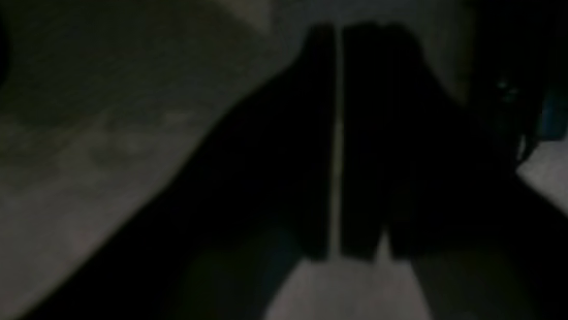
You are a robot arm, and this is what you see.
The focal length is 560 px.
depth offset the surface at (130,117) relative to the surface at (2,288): -22.6 centimetres.
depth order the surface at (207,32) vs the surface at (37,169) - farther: The surface at (37,169).
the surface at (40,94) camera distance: 77.0 centimetres.
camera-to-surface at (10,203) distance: 88.6 centimetres.
